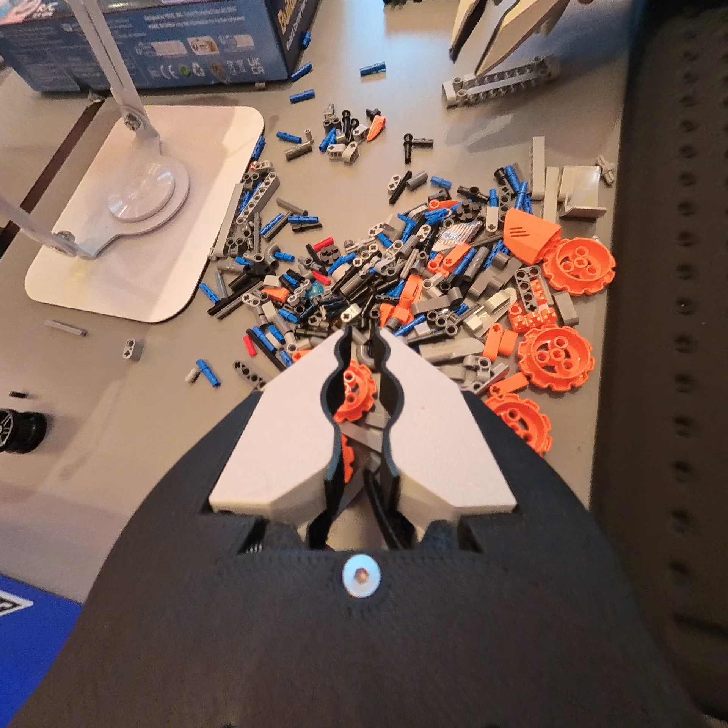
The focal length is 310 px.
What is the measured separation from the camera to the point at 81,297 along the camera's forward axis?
0.25 m

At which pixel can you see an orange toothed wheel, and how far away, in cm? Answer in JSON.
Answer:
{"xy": [356, 389], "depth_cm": 19.5}

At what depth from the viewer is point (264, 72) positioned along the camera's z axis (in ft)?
0.96

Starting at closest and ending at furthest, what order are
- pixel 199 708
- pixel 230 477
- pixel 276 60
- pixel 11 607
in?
pixel 199 708 < pixel 230 477 < pixel 11 607 < pixel 276 60

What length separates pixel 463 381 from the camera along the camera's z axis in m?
0.18

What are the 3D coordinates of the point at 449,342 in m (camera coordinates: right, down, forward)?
(0.054, -0.014, 0.193)

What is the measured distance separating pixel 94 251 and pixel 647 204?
15.95 inches

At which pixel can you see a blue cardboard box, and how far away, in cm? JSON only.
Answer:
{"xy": [157, 43], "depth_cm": 28.4}

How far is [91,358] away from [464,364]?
0.905ft

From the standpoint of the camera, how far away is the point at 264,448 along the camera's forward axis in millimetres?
76

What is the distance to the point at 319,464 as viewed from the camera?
0.07 m

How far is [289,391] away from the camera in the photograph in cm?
9.4

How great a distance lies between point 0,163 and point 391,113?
0.42m

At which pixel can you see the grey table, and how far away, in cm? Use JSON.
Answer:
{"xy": [138, 394], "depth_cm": 22.0}

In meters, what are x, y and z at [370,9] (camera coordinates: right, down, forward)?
(0.007, -0.361, 0.311)

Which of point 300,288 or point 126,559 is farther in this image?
point 300,288

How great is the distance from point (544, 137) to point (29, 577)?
0.46m

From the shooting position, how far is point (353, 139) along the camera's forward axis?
0.849ft

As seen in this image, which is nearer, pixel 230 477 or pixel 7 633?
pixel 230 477

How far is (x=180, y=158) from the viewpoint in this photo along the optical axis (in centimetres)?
28.2

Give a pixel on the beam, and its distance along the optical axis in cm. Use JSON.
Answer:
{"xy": [500, 80], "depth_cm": 24.7}

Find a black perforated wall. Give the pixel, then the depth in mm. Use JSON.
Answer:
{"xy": [670, 315], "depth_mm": 163}
